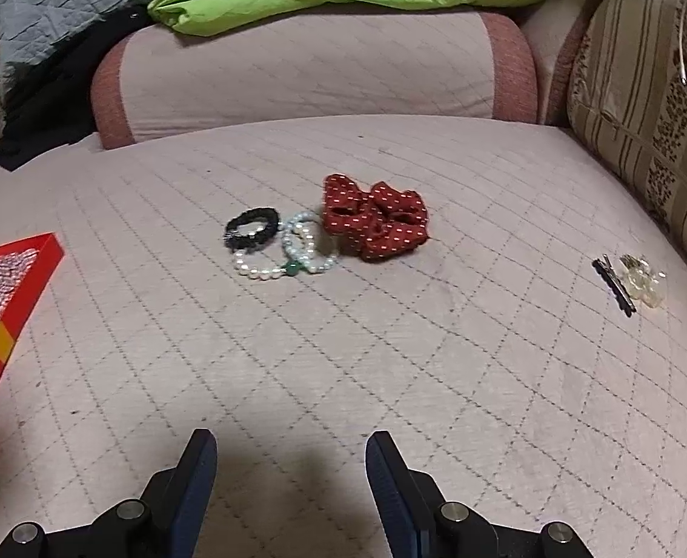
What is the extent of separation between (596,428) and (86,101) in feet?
2.92

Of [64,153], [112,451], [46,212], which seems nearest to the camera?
[112,451]

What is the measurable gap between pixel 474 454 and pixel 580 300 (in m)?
0.16

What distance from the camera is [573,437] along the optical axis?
0.17 metres

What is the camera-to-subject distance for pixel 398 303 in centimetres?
25.5

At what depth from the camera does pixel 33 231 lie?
36.1 centimetres

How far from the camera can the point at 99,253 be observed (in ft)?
1.02

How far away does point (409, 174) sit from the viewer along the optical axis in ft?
1.26

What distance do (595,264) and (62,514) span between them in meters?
0.45

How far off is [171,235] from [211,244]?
0.05m

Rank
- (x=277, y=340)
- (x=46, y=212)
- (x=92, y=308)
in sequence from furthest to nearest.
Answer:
(x=46, y=212)
(x=92, y=308)
(x=277, y=340)

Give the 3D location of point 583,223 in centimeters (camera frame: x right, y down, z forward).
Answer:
(25.5, -6.9, 33.3)

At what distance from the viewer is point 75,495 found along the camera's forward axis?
5.67 inches

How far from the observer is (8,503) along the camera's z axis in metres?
0.13

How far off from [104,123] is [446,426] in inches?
28.15

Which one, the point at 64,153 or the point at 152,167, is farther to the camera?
the point at 64,153

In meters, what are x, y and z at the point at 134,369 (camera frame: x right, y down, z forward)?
(-0.139, 0.057, 0.215)

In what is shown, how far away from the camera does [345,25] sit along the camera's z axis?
49.7cm

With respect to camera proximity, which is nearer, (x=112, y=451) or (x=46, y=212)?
(x=112, y=451)

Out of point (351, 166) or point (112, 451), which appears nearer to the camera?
point (112, 451)

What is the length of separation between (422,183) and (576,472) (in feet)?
0.96

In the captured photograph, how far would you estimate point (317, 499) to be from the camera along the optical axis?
15.9 cm

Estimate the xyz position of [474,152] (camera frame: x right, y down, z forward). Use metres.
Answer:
(0.167, -0.163, 0.432)
